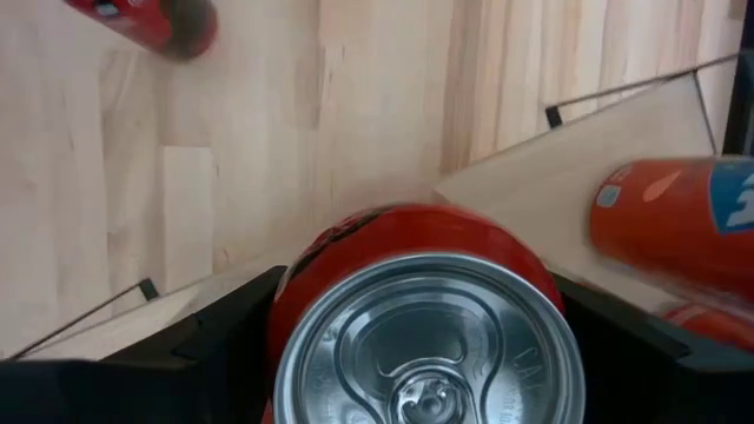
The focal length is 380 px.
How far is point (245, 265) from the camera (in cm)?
20.3
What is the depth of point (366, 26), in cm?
32.9
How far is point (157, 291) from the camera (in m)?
0.347
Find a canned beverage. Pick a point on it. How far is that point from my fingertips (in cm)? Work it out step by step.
Where the fingertips would meet: at (410, 279), depth ~ 10.9 cm
Canned beverage: at (420, 336), depth ~ 7.4 cm
Ahead = object depth - fingertip depth = 7.4 - 10.9 = -3.5 cm
Right of the fingertips ~ -0.1 cm
Down from the fingertips ~ 0.5 cm
Distance = sqrt(ahead**2 + right**2 + down**2) = sqrt((-3.5)**2 + (-0.1)**2 + 0.5**2) = 3.5 cm
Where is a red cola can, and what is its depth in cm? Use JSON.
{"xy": [171, 25], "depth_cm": 25.6}
